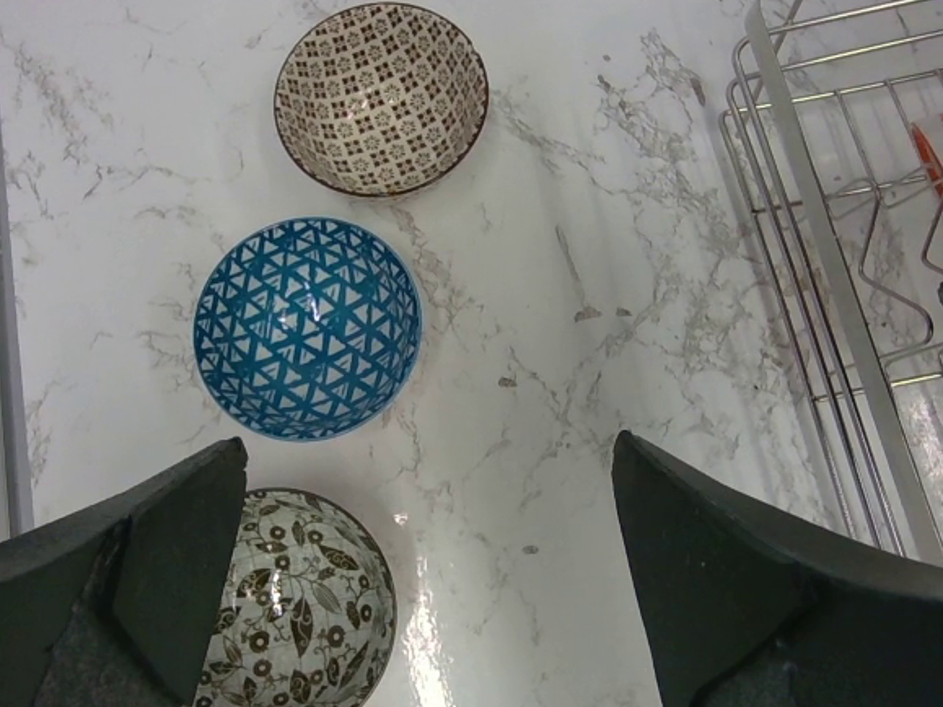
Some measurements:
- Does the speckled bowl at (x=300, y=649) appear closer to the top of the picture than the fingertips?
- No.
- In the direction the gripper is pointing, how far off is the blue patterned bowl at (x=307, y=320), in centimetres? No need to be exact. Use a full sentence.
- For the fingertips to be even with the blue patterned bowl at (x=307, y=320), the arm must advance 18 centimetres.
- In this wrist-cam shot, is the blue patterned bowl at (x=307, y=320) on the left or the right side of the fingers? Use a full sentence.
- For alignment with the blue patterned bowl at (x=307, y=320), the direction of travel is left.
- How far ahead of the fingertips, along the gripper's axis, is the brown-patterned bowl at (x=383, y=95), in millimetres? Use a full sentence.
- The fingertips would draw level with the brown-patterned bowl at (x=383, y=95) after a forward move of 301 millimetres.
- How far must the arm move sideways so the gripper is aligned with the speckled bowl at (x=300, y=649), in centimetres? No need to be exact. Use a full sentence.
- Centering the tool tip on the speckled bowl at (x=300, y=649) calls for a sideways translation of 7 centimetres to the left.
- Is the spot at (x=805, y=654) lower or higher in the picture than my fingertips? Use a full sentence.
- In the picture, the spot at (x=805, y=654) appears lower than the fingertips.
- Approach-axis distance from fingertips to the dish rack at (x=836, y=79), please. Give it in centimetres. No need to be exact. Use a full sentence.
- The axial distance from the jaws to the dish rack at (x=836, y=79) is 31 centimetres.
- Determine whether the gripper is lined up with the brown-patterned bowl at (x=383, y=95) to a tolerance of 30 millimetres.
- no
